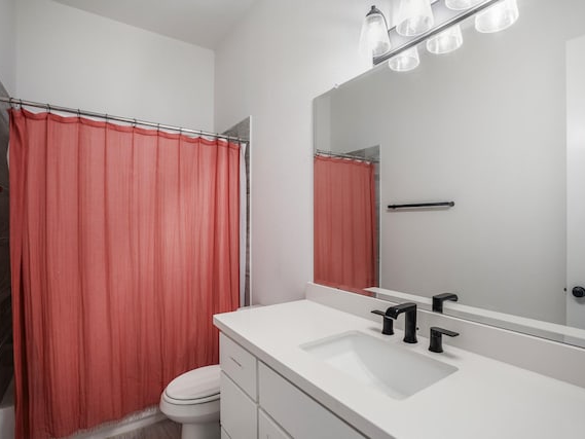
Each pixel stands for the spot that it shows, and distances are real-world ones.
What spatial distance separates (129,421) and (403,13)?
2.53 meters

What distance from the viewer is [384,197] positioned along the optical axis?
121 cm

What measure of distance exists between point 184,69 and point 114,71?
0.54m

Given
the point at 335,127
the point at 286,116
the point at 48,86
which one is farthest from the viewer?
the point at 48,86

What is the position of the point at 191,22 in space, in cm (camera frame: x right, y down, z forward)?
(-77, -151, 228)

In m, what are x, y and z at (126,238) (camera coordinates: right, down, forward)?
(-0.97, 0.11, 1.76)

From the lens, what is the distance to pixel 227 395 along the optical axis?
47.1 inches

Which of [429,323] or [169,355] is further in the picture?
[169,355]

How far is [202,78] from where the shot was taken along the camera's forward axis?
2676 mm

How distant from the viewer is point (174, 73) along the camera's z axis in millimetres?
2542

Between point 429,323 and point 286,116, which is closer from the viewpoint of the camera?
point 429,323

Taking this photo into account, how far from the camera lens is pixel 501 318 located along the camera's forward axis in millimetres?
862

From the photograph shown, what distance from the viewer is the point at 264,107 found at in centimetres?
195

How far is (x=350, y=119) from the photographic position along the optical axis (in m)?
1.38

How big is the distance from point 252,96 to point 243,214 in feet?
2.77

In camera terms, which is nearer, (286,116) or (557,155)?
(557,155)

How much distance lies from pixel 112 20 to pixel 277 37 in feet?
4.59

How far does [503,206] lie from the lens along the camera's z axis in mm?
868

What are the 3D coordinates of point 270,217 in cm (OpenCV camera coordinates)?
(-14, -1, 192)

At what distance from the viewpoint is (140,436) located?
5.93 ft

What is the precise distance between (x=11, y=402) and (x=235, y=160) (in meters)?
1.83

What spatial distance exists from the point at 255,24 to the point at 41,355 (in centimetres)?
235

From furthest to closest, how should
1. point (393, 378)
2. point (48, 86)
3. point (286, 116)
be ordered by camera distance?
1. point (48, 86)
2. point (286, 116)
3. point (393, 378)
